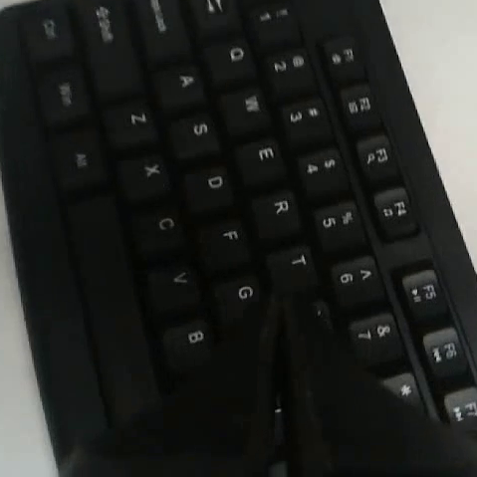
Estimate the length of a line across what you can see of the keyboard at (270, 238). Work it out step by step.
True span ≈ 14.7 cm
Endpoints: (12, 238), (461, 238)
Span in pixels = 461 − 12 = 449 px
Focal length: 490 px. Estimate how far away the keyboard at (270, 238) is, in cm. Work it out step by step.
Distance = focal length × true span / span in pixels = 490 × 14.7 / 449 = 16.0 cm
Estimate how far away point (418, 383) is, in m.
0.150
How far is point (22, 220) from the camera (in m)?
0.162
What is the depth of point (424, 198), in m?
0.162
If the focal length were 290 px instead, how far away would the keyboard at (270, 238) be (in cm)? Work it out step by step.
Distance = focal length × true span / span in pixels = 290 × 14.7 / 449 = 9.5 cm
